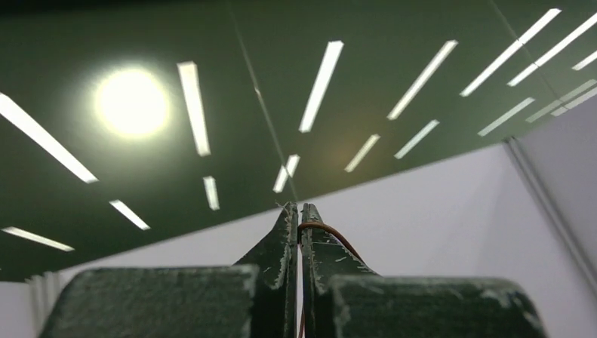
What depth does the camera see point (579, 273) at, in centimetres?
86.1 cm.

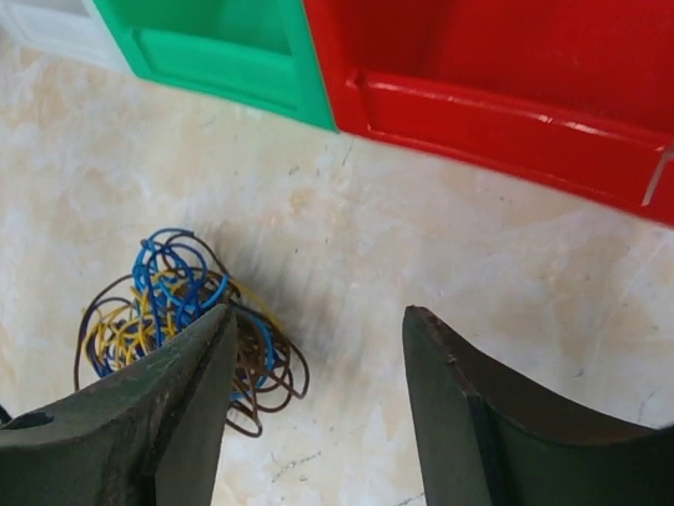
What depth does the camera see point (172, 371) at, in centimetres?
9.6 cm.

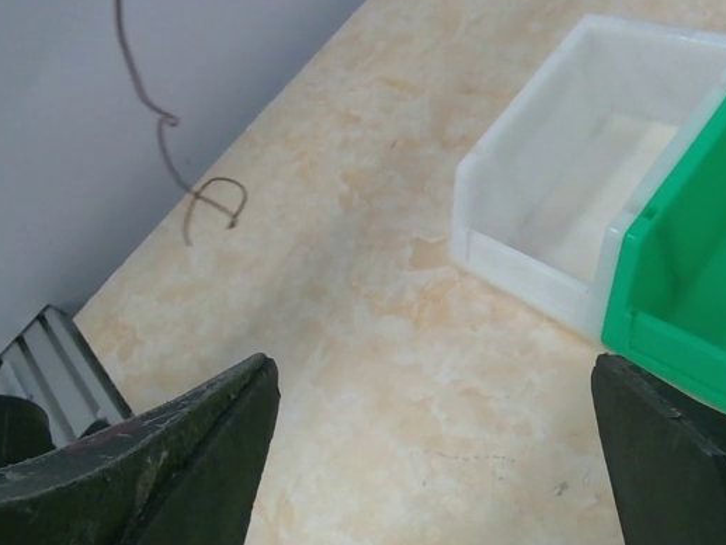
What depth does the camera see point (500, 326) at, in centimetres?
38.7 cm.

